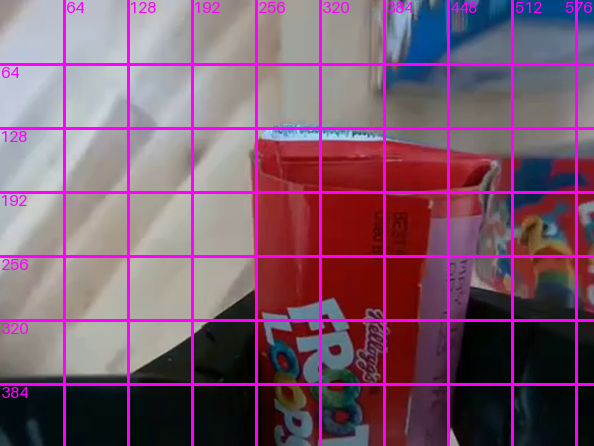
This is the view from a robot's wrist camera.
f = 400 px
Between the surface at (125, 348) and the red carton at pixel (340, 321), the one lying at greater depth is the surface at (125, 348).
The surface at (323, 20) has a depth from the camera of 207 mm.
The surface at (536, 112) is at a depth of 229 mm.
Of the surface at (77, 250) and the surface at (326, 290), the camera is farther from the surface at (77, 250).
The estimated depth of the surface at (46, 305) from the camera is 346 mm.
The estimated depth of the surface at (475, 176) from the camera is 65 mm.
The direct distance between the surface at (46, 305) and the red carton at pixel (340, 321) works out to 363 mm.
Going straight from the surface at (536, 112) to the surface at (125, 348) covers 368 mm.
